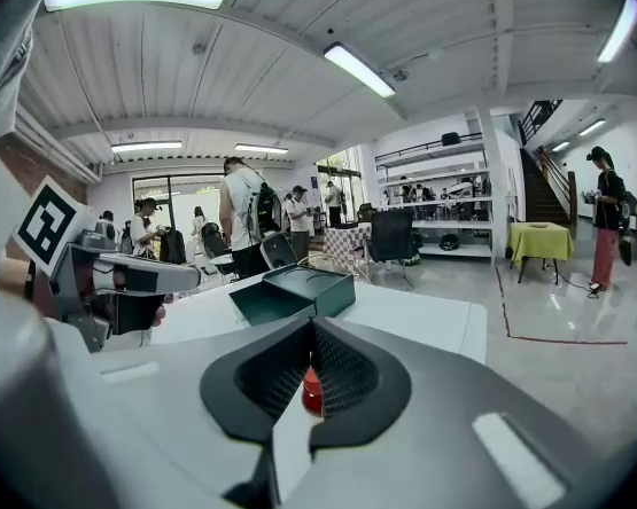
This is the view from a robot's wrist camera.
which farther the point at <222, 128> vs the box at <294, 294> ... The point at <222, 128>
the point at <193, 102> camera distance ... 1.55 metres
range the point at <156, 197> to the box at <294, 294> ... 5.13 metres
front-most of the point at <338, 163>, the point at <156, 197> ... The point at <156, 197>
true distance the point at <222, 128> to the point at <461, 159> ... 7.54 metres
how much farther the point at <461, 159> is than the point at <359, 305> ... 4.33 metres
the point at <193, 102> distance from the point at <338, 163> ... 4.21 metres
